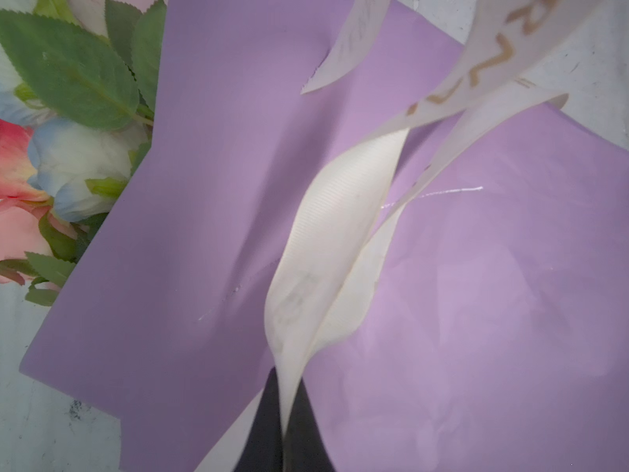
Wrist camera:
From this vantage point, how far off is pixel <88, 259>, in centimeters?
The camera is 12.7 cm from pixel <88, 259>.
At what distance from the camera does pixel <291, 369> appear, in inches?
Roughly 3.2 in.
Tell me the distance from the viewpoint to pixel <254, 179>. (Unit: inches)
Roughly 4.9 in from the viewpoint.
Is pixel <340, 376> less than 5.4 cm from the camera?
no
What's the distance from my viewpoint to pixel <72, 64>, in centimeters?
Looks like 11.6 cm.
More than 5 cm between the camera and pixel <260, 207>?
yes
